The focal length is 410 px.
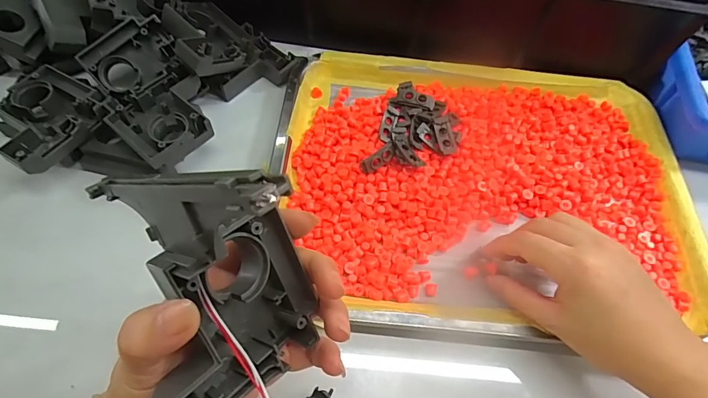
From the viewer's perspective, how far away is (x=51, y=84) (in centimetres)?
33.3

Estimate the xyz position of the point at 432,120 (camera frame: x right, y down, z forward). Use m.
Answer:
(0.068, -0.068, 0.358)

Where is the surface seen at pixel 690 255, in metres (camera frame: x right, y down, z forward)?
(0.264, 0.045, 0.326)

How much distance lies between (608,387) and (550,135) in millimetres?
213

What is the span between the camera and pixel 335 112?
0.381 m

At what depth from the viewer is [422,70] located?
1.344 ft

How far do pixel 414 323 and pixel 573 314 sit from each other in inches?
3.83

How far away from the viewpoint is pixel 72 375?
0.933ft

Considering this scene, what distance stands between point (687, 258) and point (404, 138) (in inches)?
9.47

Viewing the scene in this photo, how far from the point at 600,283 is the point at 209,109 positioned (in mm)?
346

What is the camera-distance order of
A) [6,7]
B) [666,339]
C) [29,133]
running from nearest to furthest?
[666,339] < [29,133] < [6,7]

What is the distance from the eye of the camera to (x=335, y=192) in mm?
332

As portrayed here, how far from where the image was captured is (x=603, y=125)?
401 millimetres

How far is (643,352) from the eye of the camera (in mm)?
232

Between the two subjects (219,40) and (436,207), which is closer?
(436,207)

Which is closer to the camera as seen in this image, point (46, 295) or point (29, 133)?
point (29, 133)

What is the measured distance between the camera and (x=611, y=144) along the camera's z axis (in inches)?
14.95

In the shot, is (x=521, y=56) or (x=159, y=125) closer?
(x=159, y=125)

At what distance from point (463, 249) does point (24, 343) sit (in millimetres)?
326

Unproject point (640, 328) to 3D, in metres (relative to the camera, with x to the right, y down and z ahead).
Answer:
(0.161, 0.073, 0.233)

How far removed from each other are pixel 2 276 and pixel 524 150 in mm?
480

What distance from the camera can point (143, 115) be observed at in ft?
1.139

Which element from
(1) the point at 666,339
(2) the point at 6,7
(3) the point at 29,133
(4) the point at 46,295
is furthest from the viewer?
(4) the point at 46,295
